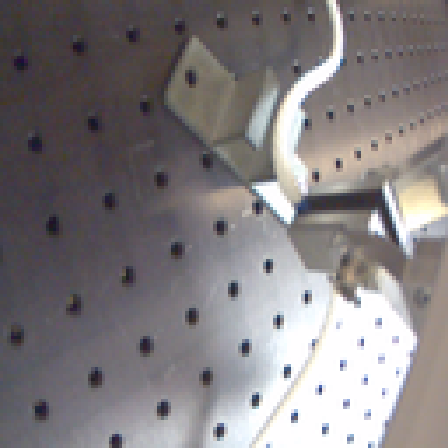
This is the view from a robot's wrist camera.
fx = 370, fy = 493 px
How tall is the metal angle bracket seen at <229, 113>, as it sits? I'd say 0.029 meters.
